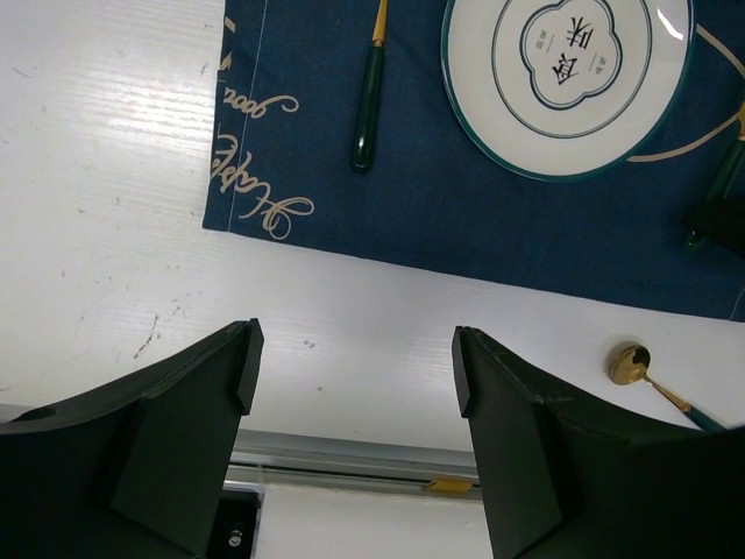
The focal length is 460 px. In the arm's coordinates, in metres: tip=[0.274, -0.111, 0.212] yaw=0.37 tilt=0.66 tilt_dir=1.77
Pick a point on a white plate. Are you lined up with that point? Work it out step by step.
White plate: at (560, 86)
Where the gripper would land, going straight down: (331, 245)
Error right in the image ≈ 0.166 m
Error up in the image ≈ 0.115 m
Image right, in the arm's axes = (cos(yaw), sin(yaw)) = (cos(0.37), sin(0.37)) = (0.932, 0.362)
Image up, in the arm's axes = (-sin(yaw), cos(yaw)) = (-0.362, 0.932)
Move = error right × image right + error up × image up = 0.166 × (0.932, 0.362) + 0.115 × (-0.362, 0.932) = (0.113, 0.167) m
Target = tip + move = (0.274, -0.111) + (0.113, 0.167) = (0.387, 0.056) m
Length of the move = √(0.113² + 0.167²) = 0.202 m
Lined up (within 0.02 m)? 0.202 ≥ 0.02, so no
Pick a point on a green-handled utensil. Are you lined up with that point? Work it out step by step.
Green-handled utensil: at (366, 131)
Where the gripper would land, going straight down: (331, 245)
Error right in the image ≈ 0.025 m
Error up in the image ≈ 0.081 m
Image right, in the arm's axes = (cos(yaw), sin(yaw)) = (cos(0.37), sin(0.37)) = (0.932, 0.362)
Image up, in the arm's axes = (-sin(yaw), cos(yaw)) = (-0.362, 0.932)
Move = error right × image right + error up × image up = 0.025 × (0.932, 0.362) + 0.081 × (-0.362, 0.932) = (-0.006, 0.085) m
Target = tip + move = (0.274, -0.111) + (-0.006, 0.085) = (0.268, -0.026) m
Length of the move = √((-0.006)² + 0.085²) = 0.085 m
Lined up (within 0.02 m)? 0.085 ≥ 0.02, so no
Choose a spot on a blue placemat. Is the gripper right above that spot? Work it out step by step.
Blue placemat: at (435, 206)
Where the gripper would land, going straight down: (331, 245)
Error right in the image ≈ 0.079 m
Error up in the image ≈ 0.028 m
Image right, in the arm's axes = (cos(yaw), sin(yaw)) = (cos(0.37), sin(0.37)) = (0.932, 0.362)
Image up, in the arm's axes = (-sin(yaw), cos(yaw)) = (-0.362, 0.932)
Move = error right × image right + error up × image up = 0.079 × (0.932, 0.362) + 0.028 × (-0.362, 0.932) = (0.063, 0.055) m
Target = tip + move = (0.274, -0.111) + (0.063, 0.055) = (0.337, -0.056) m
Length of the move = √(0.063² + 0.055²) = 0.084 m
Lined up (within 0.02 m)? 0.084 ≥ 0.02, so no
